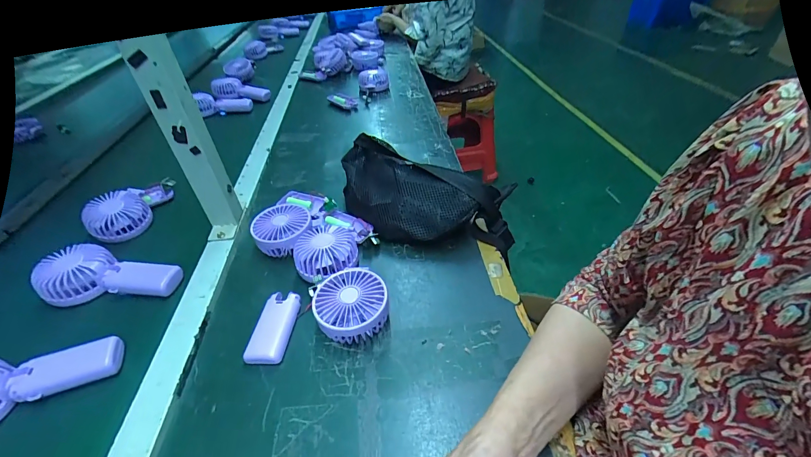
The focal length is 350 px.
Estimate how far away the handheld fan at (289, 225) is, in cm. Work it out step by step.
Opposite edges: (324, 196), (269, 256)
Physical size ≈ 12.9 cm
Size in pixels = √((324 − 269)² + (256 − 196)²) = 81 px
Distance = focal length × physical size ÷ size in pixels = 350 × 12.9 ÷ 81 = 55.7 cm
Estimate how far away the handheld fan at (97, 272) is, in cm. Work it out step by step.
Opposite edges: (30, 281), (180, 267)
Physical size ≈ 20.2 cm
Size in pixels = √((180 − 30)² + (281 − 267)²) = 151 px
Distance = focal length × physical size ÷ size in pixels = 350 × 20.2 ÷ 151 = 46.8 cm
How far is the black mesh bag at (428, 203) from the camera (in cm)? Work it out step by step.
Opposite edges: (345, 185), (515, 241)
Physical size ≈ 27.7 cm
Size in pixels = √((515 − 345)² + (241 − 185)²) = 179 px
Distance = focal length × physical size ÷ size in pixels = 350 × 27.7 ÷ 179 = 54.2 cm
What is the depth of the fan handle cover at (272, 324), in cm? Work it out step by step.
Opposite edges: (289, 291), (264, 364)
Physical size ≈ 9.3 cm
Size in pixels = √((289 − 264)² + (364 − 291)²) = 77 px
Distance = focal length × physical size ÷ size in pixels = 350 × 9.3 ÷ 77 = 42.3 cm
